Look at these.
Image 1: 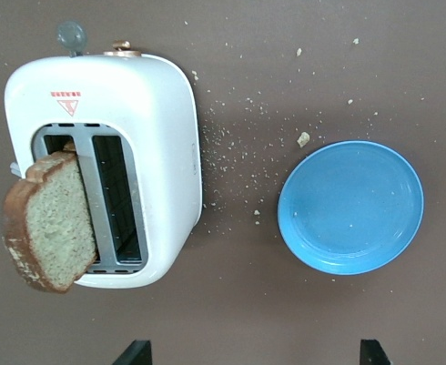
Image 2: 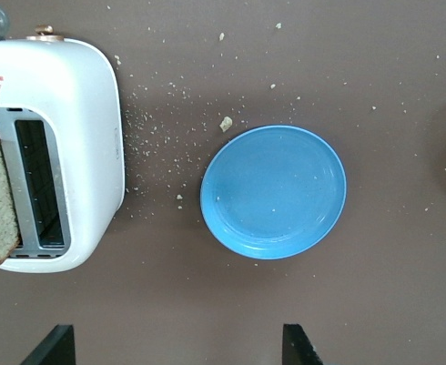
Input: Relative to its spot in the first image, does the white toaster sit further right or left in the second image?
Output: Left.
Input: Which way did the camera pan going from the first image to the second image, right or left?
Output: Right.
